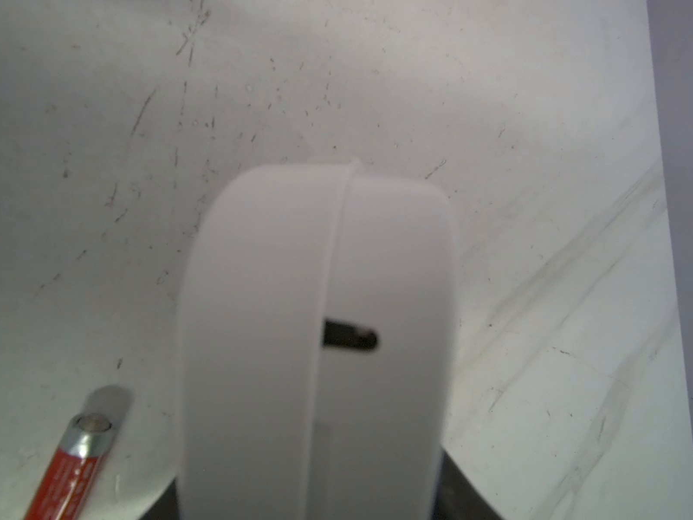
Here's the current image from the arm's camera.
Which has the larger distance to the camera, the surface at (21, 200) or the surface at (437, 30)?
the surface at (437, 30)
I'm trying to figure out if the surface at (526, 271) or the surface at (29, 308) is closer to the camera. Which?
It looks like the surface at (29, 308) is nearer.
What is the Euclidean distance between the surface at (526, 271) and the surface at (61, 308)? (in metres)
Roughly 0.259 m.
